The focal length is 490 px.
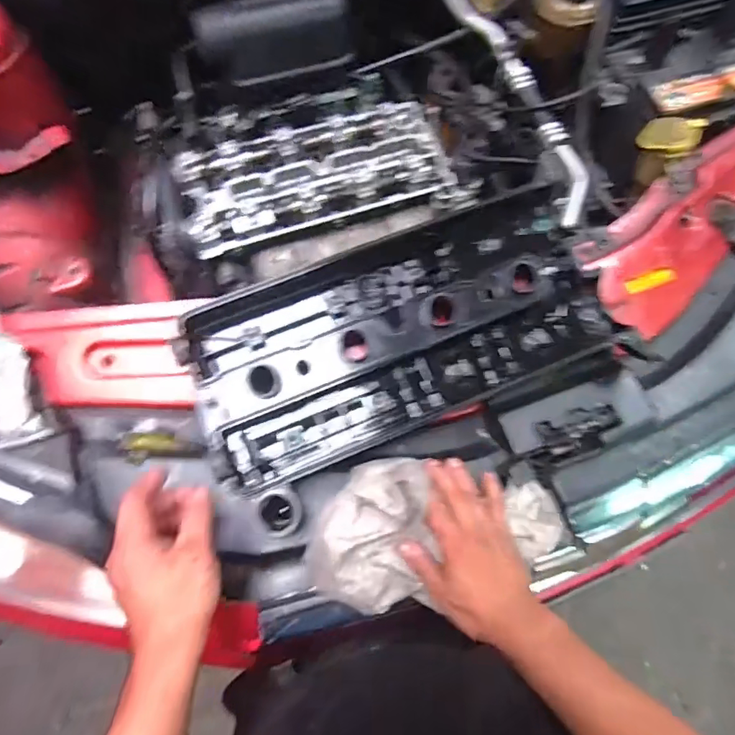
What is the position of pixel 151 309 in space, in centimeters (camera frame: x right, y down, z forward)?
(-28.2, -7.6, 65.6)

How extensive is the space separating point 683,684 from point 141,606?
1659 millimetres

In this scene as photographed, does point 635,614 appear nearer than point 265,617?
No

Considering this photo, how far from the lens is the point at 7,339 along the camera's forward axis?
1.719 feet

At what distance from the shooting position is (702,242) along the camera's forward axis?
63.3 centimetres

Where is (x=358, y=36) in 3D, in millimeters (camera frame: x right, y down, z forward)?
(-16, -603, 882)

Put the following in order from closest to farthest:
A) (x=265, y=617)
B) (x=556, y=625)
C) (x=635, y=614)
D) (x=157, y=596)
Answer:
(x=157, y=596)
(x=556, y=625)
(x=265, y=617)
(x=635, y=614)

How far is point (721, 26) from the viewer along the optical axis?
744 mm

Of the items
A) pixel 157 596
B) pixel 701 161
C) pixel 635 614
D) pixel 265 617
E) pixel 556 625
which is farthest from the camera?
pixel 635 614

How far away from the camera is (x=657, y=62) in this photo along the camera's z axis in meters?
0.699

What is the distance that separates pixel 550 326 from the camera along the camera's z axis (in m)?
0.535

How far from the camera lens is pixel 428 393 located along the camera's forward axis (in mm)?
519

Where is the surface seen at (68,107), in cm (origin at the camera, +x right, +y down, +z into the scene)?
(-47.6, -41.6, 79.4)

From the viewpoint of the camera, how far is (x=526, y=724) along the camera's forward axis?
356mm

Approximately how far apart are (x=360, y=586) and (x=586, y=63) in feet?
2.670

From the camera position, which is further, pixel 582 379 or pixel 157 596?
pixel 582 379

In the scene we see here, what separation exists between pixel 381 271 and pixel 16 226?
61.8 cm

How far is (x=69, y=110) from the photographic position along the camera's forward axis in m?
0.798

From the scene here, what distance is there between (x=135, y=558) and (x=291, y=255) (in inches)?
23.12

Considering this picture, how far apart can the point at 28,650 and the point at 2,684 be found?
9.8cm

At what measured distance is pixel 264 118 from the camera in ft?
2.781

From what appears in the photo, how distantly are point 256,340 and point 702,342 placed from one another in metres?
0.555

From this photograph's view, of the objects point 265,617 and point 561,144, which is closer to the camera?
point 265,617
